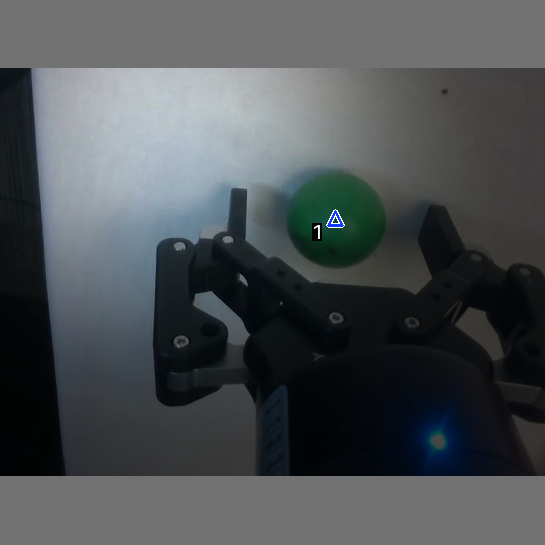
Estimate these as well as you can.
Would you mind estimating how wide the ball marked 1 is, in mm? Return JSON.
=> {"answer_mm": 42}
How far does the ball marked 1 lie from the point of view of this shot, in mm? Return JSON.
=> {"answer_mm": 214}
